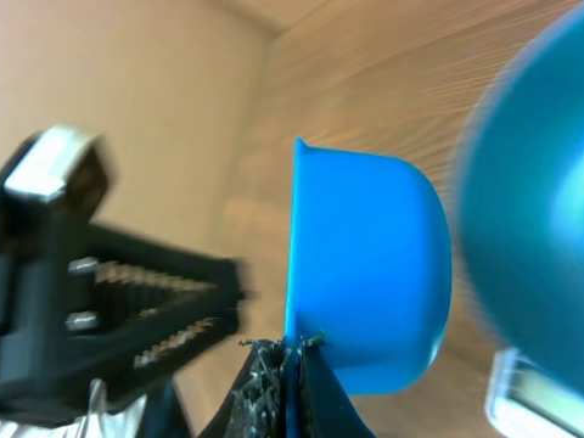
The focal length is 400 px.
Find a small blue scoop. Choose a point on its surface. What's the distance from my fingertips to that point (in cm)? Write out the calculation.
Where the fingertips would meet: pixel (296, 362), depth ≈ 9.5 cm
Small blue scoop: pixel (369, 291), depth ≈ 9.6 cm
Ahead = object depth − fingertip depth = 9.6 − 9.5 = 0.1 cm
Right of the fingertips ≈ 1.8 cm
Down from the fingertips ≈ -1.7 cm
Total distance = √(ahead² + right² + down²) = √(0.1² + 1.8² + (-1.7)²) = 2.5 cm
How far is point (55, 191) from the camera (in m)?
0.173
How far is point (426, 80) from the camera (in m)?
0.403
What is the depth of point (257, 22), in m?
0.829
